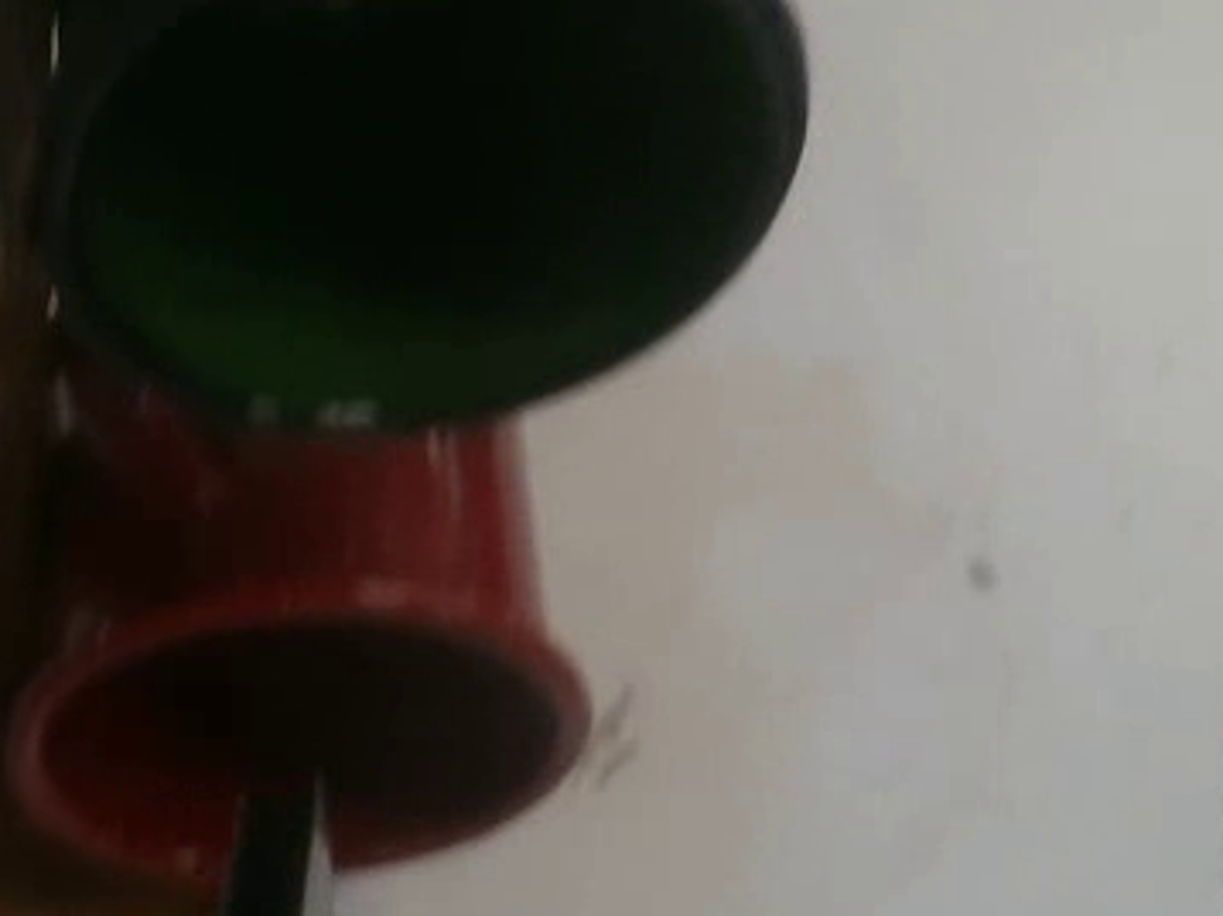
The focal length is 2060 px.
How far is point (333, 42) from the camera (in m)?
0.31
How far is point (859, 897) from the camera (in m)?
0.45
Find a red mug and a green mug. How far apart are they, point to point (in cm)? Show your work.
Red mug: pixel (278, 610), depth ~ 31.8 cm
Green mug: pixel (432, 114), depth ~ 30.4 cm
Difference across the image ~ 7.8 cm
Depth difference = 31.8 - 30.4 = 1.4 cm
Total distance = sqrt(difference across the image**2 + depth difference**2) = sqrt(7.8**2 + 1.4**2) = 7.9 cm
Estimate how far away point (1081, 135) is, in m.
0.57
